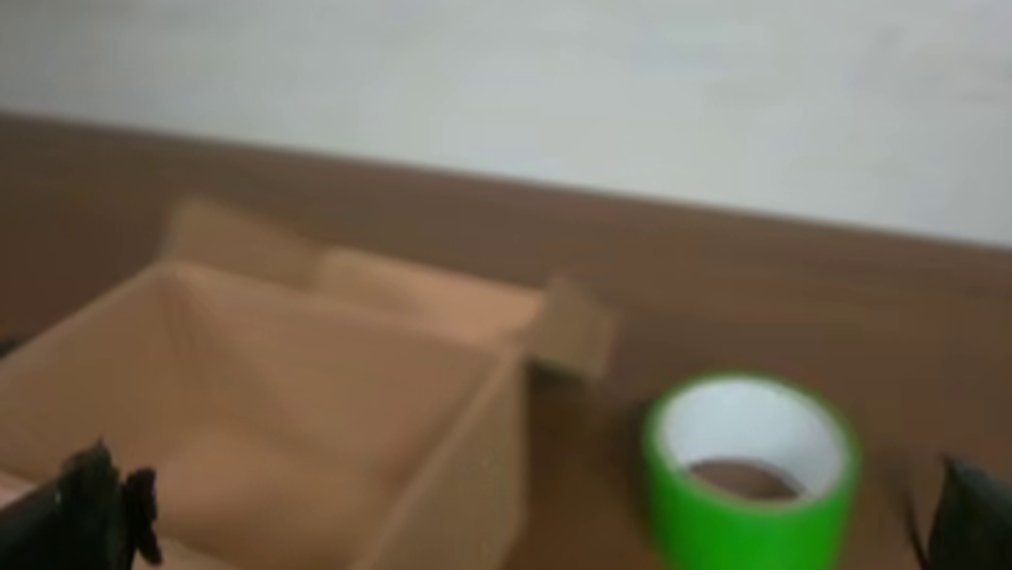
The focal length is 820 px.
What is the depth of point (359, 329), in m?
0.363
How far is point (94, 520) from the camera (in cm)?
8.6
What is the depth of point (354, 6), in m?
0.691
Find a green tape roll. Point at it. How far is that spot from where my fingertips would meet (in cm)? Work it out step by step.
Where the fingertips would meet: at (530, 505), depth ≈ 9.5 cm
Green tape roll: at (755, 548), depth ≈ 32.8 cm
Forward = object depth - fingertip depth = 32.8 - 9.5 = 23.3 cm
Right of the fingertips ≈ 9.0 cm
Down from the fingertips ≈ 10.3 cm
Distance = √(forward² + right² + down²) = √(23.3² + 9.0² + 10.3²) = 27.0 cm
